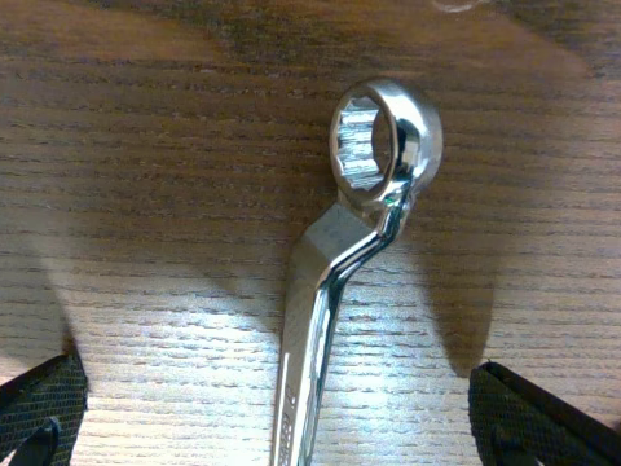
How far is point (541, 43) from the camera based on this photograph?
0.07m

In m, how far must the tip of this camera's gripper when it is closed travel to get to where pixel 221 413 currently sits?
0.02

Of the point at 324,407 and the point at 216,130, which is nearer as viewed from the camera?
the point at 216,130

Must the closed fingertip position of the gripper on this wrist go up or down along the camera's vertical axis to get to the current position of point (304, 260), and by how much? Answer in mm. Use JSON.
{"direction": "up", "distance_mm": 29}

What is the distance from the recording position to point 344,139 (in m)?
0.07

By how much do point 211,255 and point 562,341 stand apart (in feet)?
0.27

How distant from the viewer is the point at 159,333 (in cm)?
9.1

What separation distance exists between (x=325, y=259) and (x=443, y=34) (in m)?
0.04

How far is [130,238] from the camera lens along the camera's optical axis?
0.263ft

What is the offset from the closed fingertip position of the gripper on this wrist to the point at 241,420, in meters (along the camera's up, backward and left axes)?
(-0.013, -0.009, 0.009)

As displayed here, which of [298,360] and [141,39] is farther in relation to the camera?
[298,360]

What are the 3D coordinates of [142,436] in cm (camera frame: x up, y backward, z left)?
(-5.2, -10.4, 4.3)

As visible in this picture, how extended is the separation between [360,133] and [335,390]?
0.206ft

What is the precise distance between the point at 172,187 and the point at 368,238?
0.04 metres

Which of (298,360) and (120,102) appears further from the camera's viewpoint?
(298,360)

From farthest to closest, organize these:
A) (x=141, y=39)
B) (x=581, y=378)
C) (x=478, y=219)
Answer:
(x=581, y=378) > (x=478, y=219) > (x=141, y=39)

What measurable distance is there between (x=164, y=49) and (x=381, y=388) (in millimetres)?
87

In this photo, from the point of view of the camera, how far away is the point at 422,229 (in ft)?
0.28

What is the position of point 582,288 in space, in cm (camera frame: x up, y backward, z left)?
(-1.2, -9.5, -5.9)

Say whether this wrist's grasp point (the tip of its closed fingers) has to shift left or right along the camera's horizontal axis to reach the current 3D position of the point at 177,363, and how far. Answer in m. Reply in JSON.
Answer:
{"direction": "left", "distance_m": 0.022}

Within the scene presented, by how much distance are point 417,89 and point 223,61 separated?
3.2 centimetres

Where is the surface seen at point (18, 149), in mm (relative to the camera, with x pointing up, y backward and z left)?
(15, -71, 52)

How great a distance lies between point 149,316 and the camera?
0.290 ft

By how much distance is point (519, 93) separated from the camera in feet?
0.25

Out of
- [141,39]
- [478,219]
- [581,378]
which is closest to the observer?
[141,39]

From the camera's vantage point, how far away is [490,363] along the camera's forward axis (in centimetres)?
9.4

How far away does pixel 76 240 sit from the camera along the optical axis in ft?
0.26
